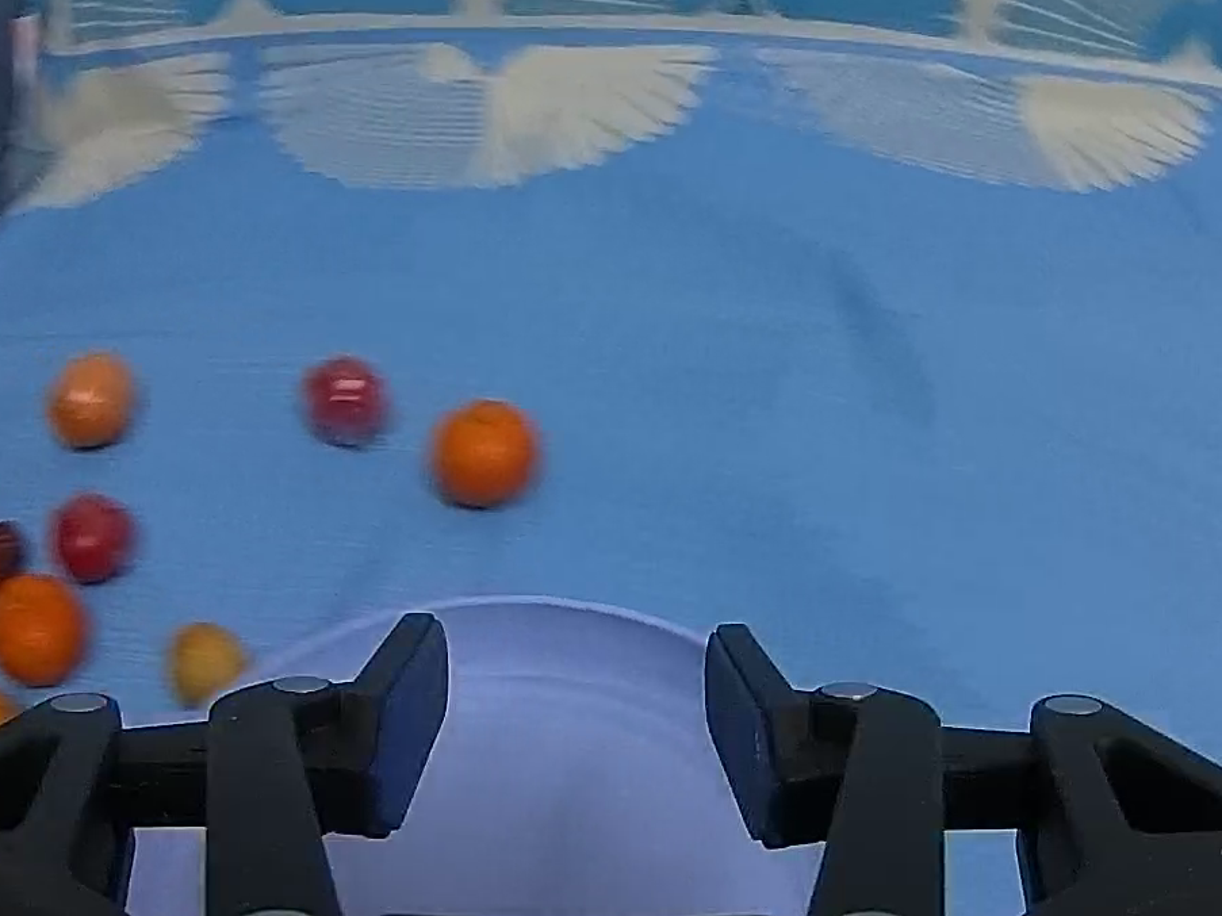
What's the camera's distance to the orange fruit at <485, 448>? 341 mm
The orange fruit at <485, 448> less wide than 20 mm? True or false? false
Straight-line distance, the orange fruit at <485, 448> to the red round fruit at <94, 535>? 141 mm
